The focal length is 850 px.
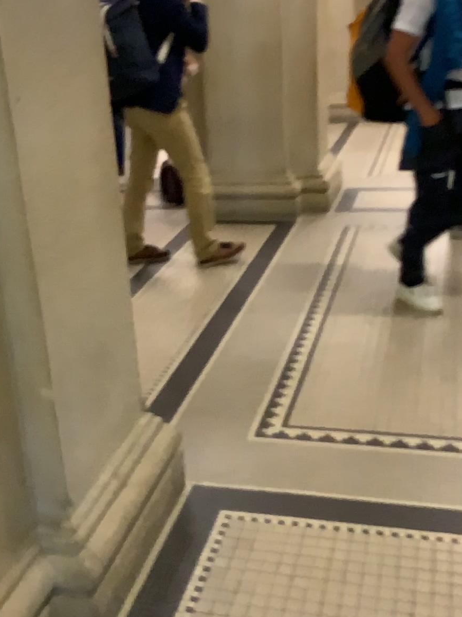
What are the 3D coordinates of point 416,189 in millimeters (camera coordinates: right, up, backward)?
(836, 536, -3871)

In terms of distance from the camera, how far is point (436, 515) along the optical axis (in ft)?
8.12

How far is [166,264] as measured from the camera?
479cm

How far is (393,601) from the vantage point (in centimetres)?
213

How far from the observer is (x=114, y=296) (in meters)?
2.29

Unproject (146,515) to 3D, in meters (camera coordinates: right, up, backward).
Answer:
(-0.23, -0.57, -2.36)

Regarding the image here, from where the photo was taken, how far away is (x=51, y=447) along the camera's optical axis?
200 cm

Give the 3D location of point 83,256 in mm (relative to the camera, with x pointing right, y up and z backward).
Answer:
(-361, 126, -2083)

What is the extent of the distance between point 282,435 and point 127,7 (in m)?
2.45

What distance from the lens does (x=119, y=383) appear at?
234 centimetres

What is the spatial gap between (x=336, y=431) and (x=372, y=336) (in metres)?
0.86

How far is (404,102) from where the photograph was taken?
12.0ft

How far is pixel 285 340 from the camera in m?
3.72

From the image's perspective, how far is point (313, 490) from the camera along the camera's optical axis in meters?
2.62
